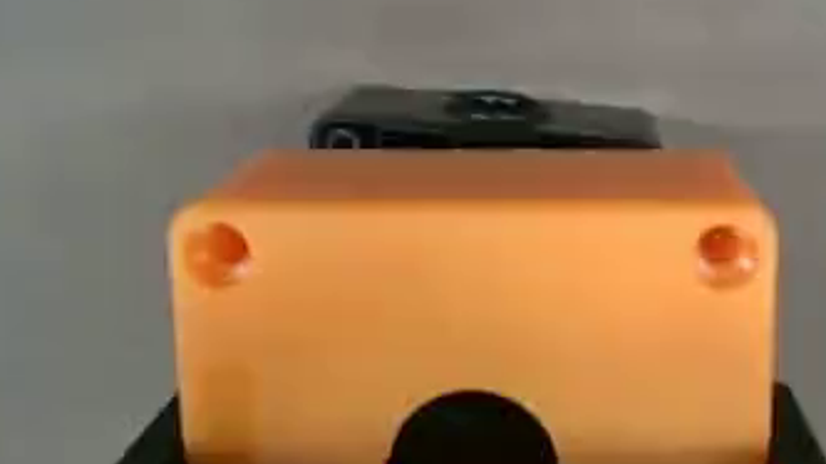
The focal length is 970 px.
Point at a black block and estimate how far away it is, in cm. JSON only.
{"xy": [484, 120], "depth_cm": 19.5}
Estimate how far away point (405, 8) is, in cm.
21.3
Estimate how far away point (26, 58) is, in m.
0.217
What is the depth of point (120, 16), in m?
0.215
